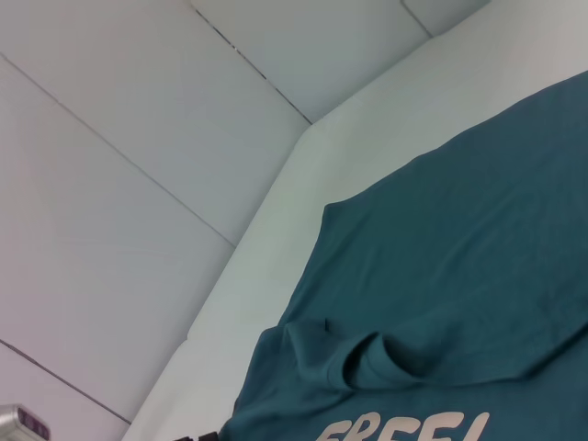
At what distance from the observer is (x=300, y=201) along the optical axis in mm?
1014

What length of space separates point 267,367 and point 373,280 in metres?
0.168

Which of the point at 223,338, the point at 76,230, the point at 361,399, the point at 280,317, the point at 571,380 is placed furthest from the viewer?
the point at 76,230

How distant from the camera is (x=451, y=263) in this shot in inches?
20.36

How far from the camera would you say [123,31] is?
3.703 ft

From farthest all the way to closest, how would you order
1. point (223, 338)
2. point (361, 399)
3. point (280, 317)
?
1. point (223, 338)
2. point (280, 317)
3. point (361, 399)

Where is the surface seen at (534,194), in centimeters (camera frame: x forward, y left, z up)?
(49.2, -20.6, 2.5)

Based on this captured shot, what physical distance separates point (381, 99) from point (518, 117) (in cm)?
47.1

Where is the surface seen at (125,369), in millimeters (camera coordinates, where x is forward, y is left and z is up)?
(953, 296, -250)

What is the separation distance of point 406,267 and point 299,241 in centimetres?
32.8

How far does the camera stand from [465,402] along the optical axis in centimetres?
39.1

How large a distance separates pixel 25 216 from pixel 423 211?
67.0cm

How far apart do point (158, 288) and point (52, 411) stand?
26.7cm

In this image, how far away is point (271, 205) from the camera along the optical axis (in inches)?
45.42

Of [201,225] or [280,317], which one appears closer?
[280,317]

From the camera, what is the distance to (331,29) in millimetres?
1138

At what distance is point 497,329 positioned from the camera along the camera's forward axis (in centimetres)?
41.5

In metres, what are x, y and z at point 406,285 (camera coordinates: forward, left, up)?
(0.552, -0.106, -0.062)

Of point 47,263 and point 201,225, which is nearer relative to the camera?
point 47,263

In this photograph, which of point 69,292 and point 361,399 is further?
point 69,292

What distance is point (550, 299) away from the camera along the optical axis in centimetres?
39.4

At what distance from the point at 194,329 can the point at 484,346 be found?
671 millimetres

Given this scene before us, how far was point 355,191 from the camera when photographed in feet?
2.744
